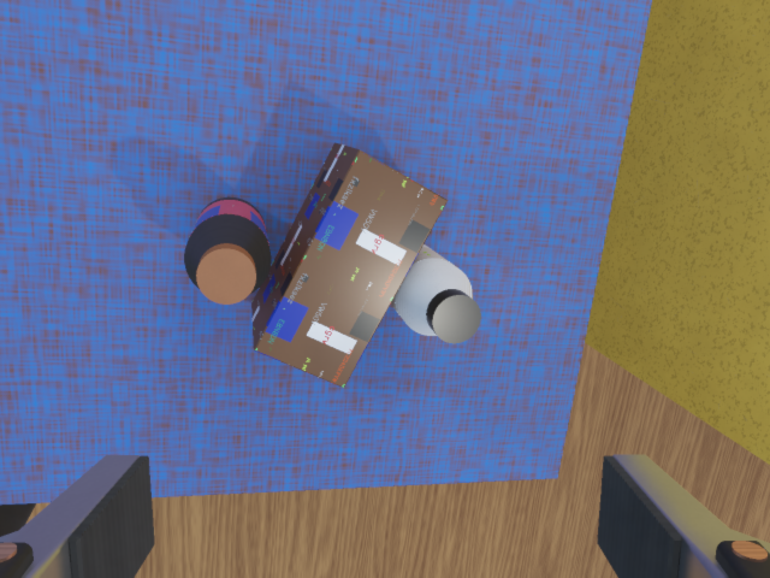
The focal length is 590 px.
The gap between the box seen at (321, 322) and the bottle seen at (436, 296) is 0.4 cm.
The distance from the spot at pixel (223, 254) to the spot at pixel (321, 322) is 8.2 cm.
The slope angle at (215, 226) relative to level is 67 deg.
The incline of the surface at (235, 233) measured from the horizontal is 66 deg.
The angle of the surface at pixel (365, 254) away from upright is 90 deg.
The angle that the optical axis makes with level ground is 69 deg.
